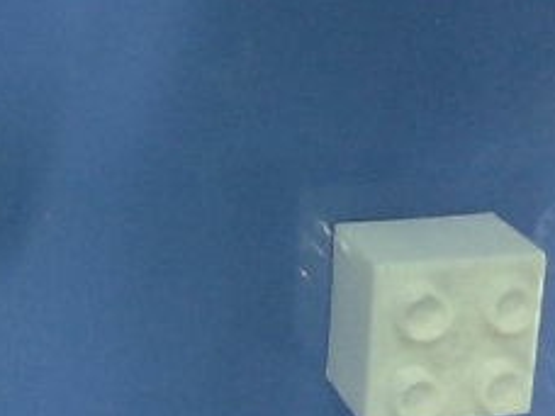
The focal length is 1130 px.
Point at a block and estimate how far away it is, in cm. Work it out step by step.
Location: (436, 298)
Edge pixels: (332, 322), (539, 322)
Size in the image = 539 - 332 = 207 px
Physical size ≈ 3.5 cm
Distance from the camera = focal length * physical size / size in the image = 1130 * 3.5 / 207 = 19.1 cm
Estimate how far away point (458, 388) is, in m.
0.196
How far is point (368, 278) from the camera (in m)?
0.191
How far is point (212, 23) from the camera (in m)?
0.191
